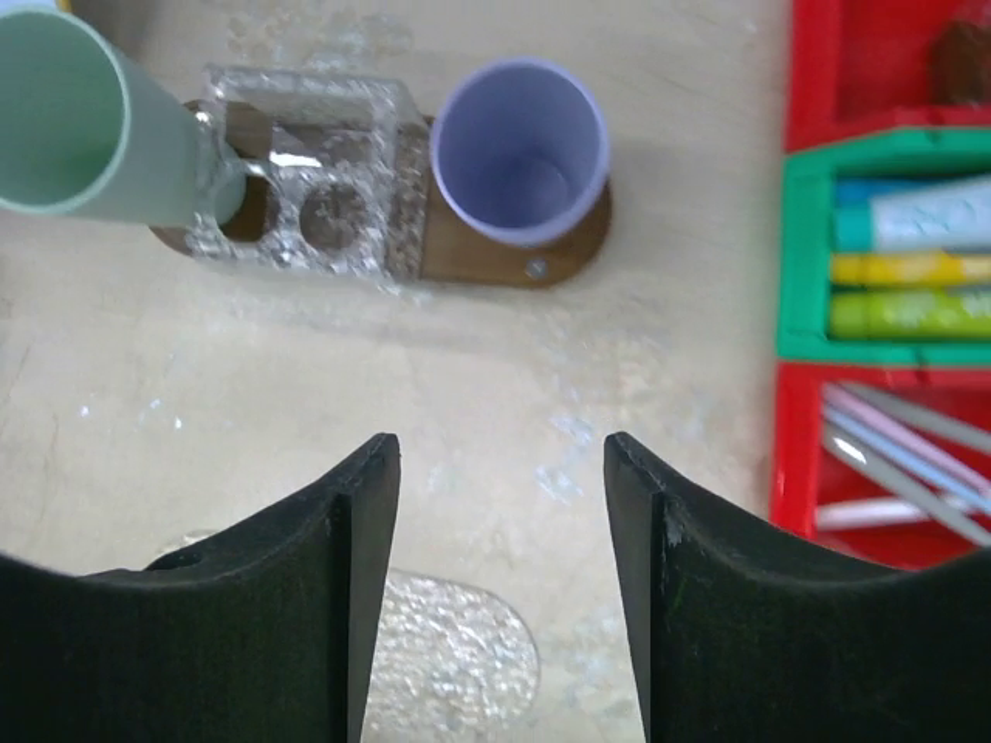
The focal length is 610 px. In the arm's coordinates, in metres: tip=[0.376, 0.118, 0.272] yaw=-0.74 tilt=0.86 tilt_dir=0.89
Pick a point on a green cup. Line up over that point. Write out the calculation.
Green cup: pixel (98, 146)
Spot straight below the gripper: (535, 388)
Gap right in the picture ~ -0.243 m
Gap up in the picture ~ 0.143 m
Picture right, in the arm's axes = (cos(yaw), sin(yaw)) = (cos(-0.74), sin(-0.74)) = (0.738, -0.674)
Picture up, in the arm's axes = (-sin(yaw), cos(yaw)) = (0.674, 0.738)
Move = gap right * picture right + gap up * picture up = -0.243 * (0.738, -0.674) + 0.143 * (0.674, 0.738) = (-0.083, 0.269) m
Goal = tip + move = (0.376, 0.118) + (-0.083, 0.269) = (0.293, 0.387) m
Distance to move = sqrt((-0.083)**2 + 0.269**2) = 0.282 m
Lined up already (within 0.02 m)? 0.282 >= 0.02, so no
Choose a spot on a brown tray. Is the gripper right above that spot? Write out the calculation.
Brown tray: pixel (459, 256)
Spot straight below the gripper: (535, 388)
Gap right in the picture ~ -0.046 m
Gap up in the picture ~ 0.085 m
Picture right, in the arm's axes = (cos(yaw), sin(yaw)) = (cos(-0.74), sin(-0.74)) = (0.738, -0.674)
Picture up, in the arm's axes = (-sin(yaw), cos(yaw)) = (0.674, 0.738)
Move = gap right * picture right + gap up * picture up = -0.046 * (0.738, -0.674) + 0.085 * (0.674, 0.738) = (0.023, 0.094) m
Goal = tip + move = (0.376, 0.118) + (0.023, 0.094) = (0.399, 0.212) m
Distance to move = sqrt(0.023**2 + 0.094**2) = 0.097 m
Lined up (within 0.02 m)? 0.097 >= 0.02, so no
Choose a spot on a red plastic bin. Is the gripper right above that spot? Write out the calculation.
Red plastic bin: pixel (861, 84)
Spot straight below the gripper: (535, 388)
Gap right in the picture ~ 0.205 m
Gap up in the picture ~ 0.190 m
Picture right, in the arm's axes = (cos(yaw), sin(yaw)) = (cos(-0.74), sin(-0.74)) = (0.738, -0.674)
Picture up, in the arm's axes = (-sin(yaw), cos(yaw)) = (0.674, 0.738)
Move = gap right * picture right + gap up * picture up = 0.205 * (0.738, -0.674) + 0.190 * (0.674, 0.738) = (0.279, 0.002) m
Goal = tip + move = (0.376, 0.118) + (0.279, 0.002) = (0.655, 0.120) m
Distance to move = sqrt(0.279**2 + 0.002**2) = 0.279 m
Lined up (within 0.02 m)? 0.279 >= 0.02, so no
